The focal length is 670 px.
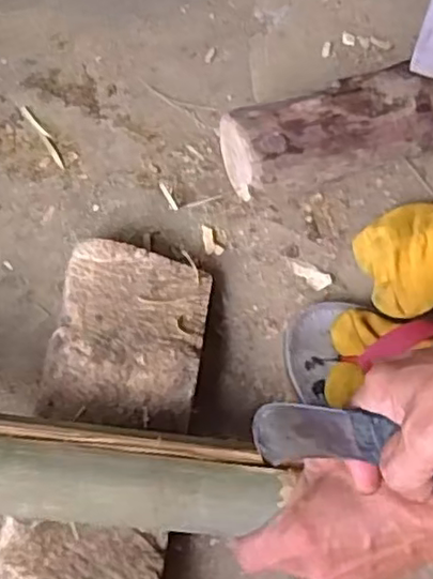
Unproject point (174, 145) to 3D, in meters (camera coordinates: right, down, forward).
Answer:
(-0.034, -0.118, 0.532)

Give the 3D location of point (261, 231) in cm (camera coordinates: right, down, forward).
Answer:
(3.4, -4.6, 52.0)

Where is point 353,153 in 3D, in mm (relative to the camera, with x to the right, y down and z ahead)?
(99, -100, 485)

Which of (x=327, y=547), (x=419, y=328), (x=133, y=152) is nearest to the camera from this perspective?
(x=327, y=547)

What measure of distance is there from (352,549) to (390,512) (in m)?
0.031

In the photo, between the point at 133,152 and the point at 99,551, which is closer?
the point at 99,551

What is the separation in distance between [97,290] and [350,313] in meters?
0.177

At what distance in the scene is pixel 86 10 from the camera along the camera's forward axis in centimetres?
55.8

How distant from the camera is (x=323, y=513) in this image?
1.298 ft

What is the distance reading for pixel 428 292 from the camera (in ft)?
1.539

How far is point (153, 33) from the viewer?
0.554 m

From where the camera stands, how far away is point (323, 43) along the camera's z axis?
1.841 feet

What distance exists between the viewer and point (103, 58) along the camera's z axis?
54.7cm

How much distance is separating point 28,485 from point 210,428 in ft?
0.470

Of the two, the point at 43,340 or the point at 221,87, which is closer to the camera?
the point at 43,340

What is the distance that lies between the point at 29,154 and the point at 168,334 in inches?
7.51

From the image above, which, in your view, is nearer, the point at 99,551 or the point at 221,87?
the point at 99,551

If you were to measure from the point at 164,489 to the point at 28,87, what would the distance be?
0.338 metres

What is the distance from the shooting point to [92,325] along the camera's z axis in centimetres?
46.3

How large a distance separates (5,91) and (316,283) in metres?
0.299

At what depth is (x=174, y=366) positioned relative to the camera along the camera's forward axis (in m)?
0.457

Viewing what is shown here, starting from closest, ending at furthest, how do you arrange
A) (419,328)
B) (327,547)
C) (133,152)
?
(327,547) → (419,328) → (133,152)

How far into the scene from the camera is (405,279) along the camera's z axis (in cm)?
46.9
